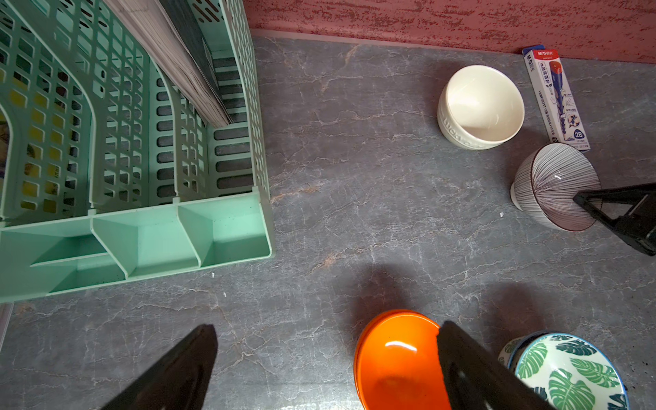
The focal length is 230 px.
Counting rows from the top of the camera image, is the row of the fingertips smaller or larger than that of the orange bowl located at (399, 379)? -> smaller
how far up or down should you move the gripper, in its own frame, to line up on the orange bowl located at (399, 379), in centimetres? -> 21.1 centimetres down
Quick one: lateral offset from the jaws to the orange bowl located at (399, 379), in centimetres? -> 8.8 centimetres right
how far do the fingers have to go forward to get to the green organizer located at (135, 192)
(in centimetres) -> 21.2 centimetres
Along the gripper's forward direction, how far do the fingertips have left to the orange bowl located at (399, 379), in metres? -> 0.093 metres
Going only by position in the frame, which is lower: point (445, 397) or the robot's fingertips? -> point (445, 397)
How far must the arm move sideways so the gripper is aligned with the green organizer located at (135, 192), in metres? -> 0.249 metres left
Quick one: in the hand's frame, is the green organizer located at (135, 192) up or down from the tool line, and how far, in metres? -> 0.036 metres down
